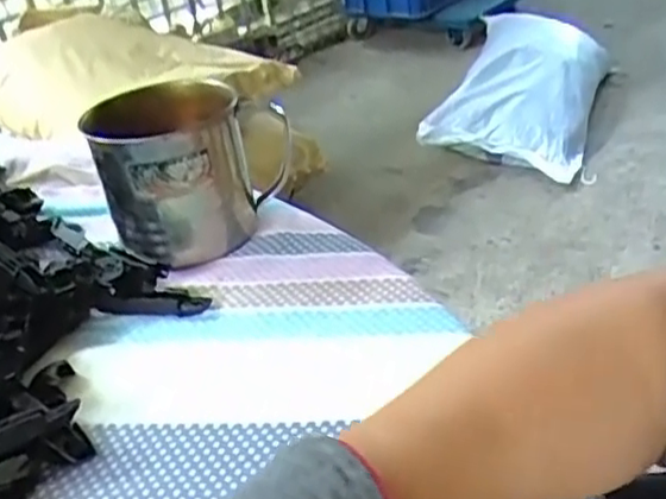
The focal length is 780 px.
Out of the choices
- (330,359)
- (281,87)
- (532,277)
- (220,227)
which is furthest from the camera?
(281,87)

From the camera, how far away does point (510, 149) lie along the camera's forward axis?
7.469 ft

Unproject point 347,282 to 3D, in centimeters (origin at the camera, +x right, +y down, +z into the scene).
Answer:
(0.8, 1.9, 44.4)

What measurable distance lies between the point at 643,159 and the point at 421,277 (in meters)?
0.879

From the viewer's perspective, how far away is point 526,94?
94.19 inches

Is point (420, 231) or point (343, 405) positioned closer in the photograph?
point (343, 405)

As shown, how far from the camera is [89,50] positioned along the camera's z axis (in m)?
1.929

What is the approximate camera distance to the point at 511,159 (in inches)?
91.31

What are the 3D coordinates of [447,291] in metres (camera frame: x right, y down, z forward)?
(0.258, 0.095, 1.754)

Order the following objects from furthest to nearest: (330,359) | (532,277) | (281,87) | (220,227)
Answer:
(281,87) → (532,277) → (220,227) → (330,359)

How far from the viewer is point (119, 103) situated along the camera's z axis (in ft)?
1.635

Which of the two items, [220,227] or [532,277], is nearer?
[220,227]

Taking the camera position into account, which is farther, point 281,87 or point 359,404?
point 281,87

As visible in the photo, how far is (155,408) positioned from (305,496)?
24.4 centimetres

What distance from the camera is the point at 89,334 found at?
0.441 m

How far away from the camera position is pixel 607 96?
2.638 metres

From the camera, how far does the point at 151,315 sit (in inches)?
17.28

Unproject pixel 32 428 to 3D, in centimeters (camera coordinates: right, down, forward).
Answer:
(-13.0, 7.8, 34.6)

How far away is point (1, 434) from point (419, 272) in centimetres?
161.0

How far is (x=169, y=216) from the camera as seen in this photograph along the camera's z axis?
0.473m

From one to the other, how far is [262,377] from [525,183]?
6.298 feet

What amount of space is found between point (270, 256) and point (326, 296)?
0.204 ft
